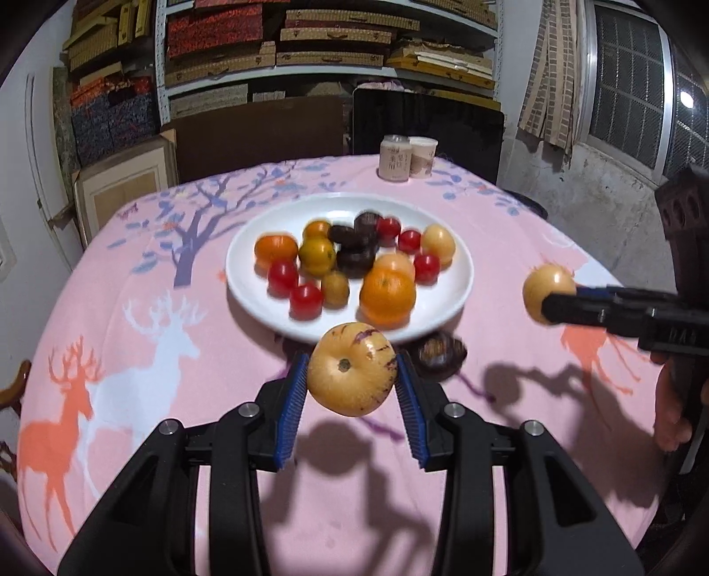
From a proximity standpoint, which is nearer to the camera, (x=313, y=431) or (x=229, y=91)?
(x=313, y=431)

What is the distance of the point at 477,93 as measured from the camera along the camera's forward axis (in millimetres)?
1222

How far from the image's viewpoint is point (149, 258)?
30.5 centimetres

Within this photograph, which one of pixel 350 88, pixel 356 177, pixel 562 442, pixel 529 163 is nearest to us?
pixel 562 442

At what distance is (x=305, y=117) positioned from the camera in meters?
1.109

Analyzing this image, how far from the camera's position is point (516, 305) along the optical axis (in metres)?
0.267

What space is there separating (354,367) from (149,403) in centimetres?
18.4

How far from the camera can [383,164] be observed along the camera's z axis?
0.510 metres

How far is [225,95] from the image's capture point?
943 millimetres

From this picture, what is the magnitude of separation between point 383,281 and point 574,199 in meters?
1.572

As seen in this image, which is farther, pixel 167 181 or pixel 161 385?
pixel 167 181

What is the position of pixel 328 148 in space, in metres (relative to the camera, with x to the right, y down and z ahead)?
(-0.109, -0.724, 1.234)

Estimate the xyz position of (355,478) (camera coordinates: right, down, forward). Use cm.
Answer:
(0.3, 11.9, 14.5)

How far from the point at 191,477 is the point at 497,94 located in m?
2.091

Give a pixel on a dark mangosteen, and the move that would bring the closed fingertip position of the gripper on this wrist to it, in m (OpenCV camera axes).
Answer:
(442,356), offset (0.071, 0.014, 0.067)

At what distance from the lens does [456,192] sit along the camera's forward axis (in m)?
0.499

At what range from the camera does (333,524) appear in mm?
121

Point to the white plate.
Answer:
[457, 288]

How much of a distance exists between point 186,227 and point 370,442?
0.395 meters
